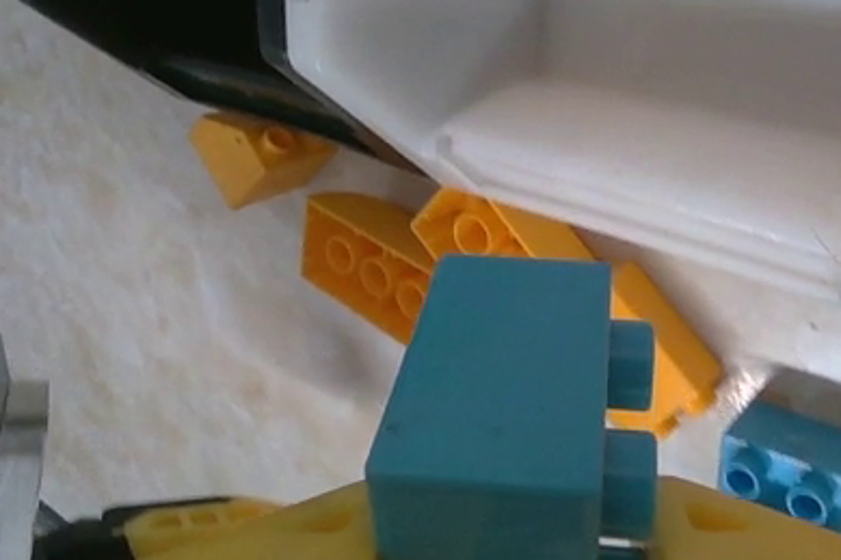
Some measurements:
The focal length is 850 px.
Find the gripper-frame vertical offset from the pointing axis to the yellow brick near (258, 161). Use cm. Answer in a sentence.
The up/down move of the end effector in its own frame that lines it up with the yellow brick near (258, 161) is 3.6 cm down.
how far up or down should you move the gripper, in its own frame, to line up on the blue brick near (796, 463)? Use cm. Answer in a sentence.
In the tool frame, the vertical correction needed to align with the blue brick near (796, 463) is 7.1 cm down.
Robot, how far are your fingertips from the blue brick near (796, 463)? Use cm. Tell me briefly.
Estimated at 12.8 cm.
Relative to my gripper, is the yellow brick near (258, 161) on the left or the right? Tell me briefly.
Looks like left.
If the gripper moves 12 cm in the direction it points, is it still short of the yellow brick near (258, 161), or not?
yes
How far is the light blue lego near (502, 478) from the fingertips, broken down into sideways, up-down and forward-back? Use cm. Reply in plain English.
0.2 cm to the left, 2.1 cm up and 1.5 cm back, gripper frame.
